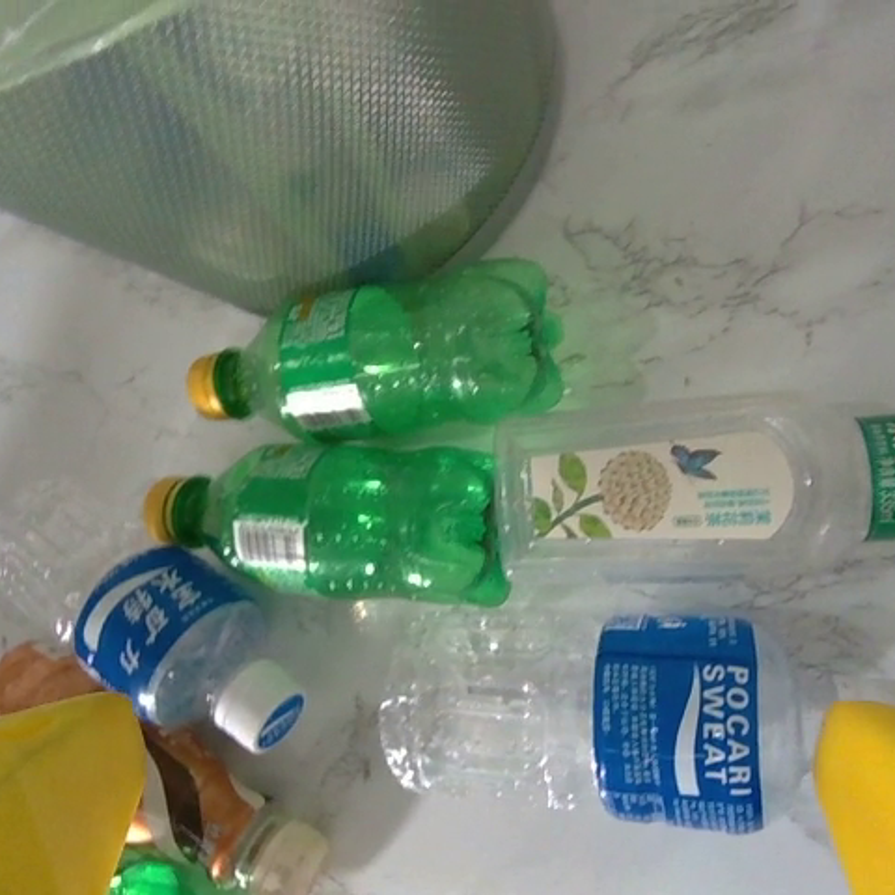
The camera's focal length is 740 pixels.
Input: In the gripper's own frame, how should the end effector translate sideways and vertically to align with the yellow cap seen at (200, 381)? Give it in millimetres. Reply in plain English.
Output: To center the yellow cap seen at (200, 381) on the tool axis, the gripper moves 121 millimetres to the left and 31 millimetres down.
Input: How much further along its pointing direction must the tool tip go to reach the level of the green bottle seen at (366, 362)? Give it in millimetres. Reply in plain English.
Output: 188 millimetres more.
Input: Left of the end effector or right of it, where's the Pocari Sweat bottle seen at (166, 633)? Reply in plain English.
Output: The answer is left.
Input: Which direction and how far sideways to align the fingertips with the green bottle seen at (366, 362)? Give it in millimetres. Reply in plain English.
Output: Just about 42 millimetres to the left.
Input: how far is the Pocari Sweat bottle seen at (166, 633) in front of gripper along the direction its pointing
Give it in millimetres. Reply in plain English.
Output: 155 millimetres along the approach axis.
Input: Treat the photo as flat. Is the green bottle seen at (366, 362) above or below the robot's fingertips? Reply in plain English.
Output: In the photo, the green bottle seen at (366, 362) is above the robot's fingertips.
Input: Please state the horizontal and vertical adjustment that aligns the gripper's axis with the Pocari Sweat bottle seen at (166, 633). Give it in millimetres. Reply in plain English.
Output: Go 120 millimetres to the left and 107 millimetres down.
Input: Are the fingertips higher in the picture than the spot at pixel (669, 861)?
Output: Yes.
